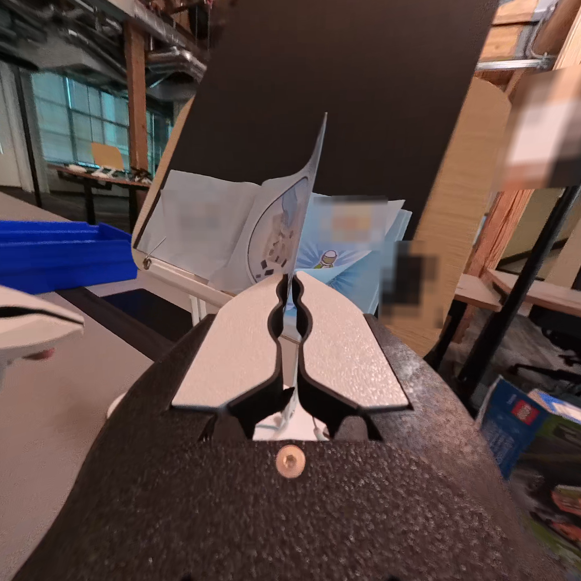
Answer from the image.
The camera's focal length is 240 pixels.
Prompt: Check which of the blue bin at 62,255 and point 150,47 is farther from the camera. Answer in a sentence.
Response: Point 150,47 lies farther out.

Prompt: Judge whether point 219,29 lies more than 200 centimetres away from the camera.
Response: Yes

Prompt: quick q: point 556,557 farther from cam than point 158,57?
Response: No

